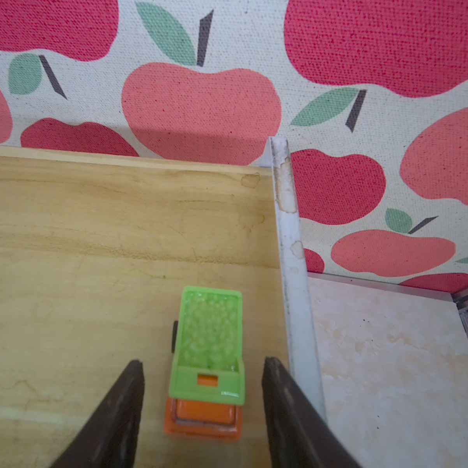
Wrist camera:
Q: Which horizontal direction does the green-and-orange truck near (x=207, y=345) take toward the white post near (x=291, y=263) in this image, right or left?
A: right
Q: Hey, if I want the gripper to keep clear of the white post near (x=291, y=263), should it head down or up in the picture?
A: down
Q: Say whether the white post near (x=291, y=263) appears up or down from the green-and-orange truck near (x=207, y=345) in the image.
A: up
